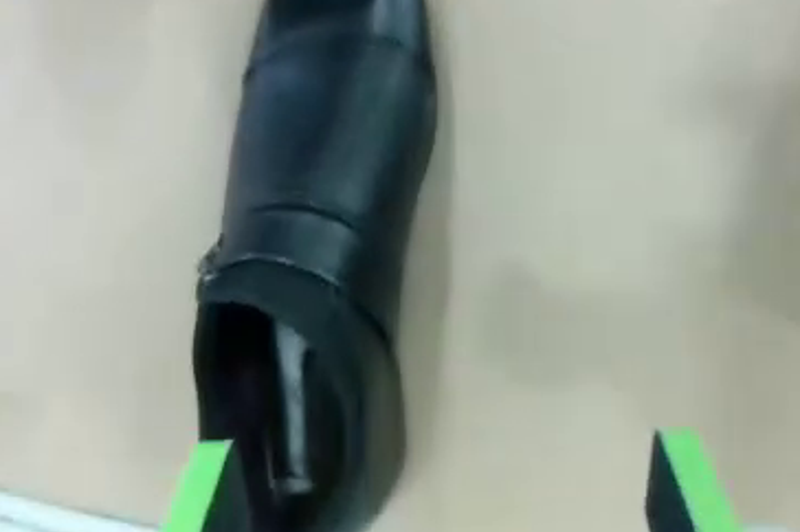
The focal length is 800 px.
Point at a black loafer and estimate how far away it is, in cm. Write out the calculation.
Position in the image: (335, 133)
Endpoints: (226, 218), (407, 236)
Span in the image = √((407 − 226)² + (236 − 218)²) = 182 px
Physical span ≈ 6.8 cm
Depth = focal length × physical span ÷ span in the image = 800 × 6.8 ÷ 182 = 29.9 cm
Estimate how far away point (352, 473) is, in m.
0.272
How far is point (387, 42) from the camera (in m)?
0.302
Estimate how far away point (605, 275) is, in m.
0.328
